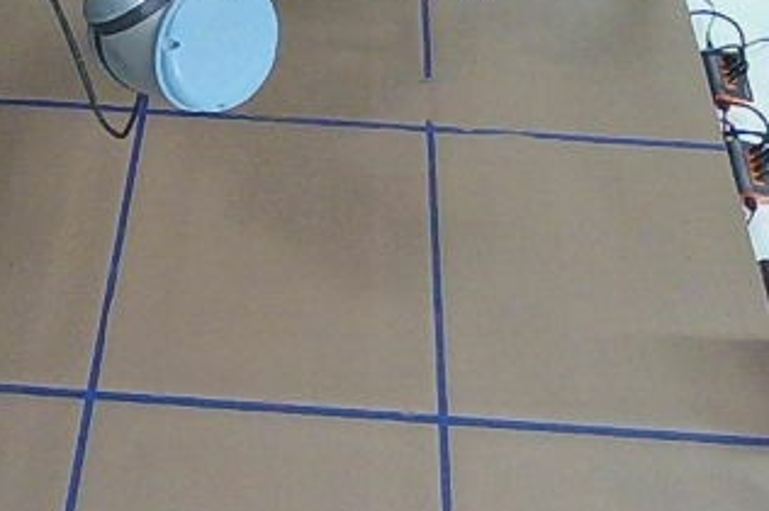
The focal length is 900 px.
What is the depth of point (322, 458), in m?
0.983
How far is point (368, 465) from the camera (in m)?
0.978
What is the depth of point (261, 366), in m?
1.042
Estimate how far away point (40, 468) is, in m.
0.979
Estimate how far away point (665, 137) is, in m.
1.230
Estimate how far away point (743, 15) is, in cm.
149.9
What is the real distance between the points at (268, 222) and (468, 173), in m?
0.277
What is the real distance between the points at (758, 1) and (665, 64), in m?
0.351
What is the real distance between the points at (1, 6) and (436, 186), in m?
0.708
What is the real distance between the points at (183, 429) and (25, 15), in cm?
68.0
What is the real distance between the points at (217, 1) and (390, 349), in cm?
52.9
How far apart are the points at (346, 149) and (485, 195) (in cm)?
19.2
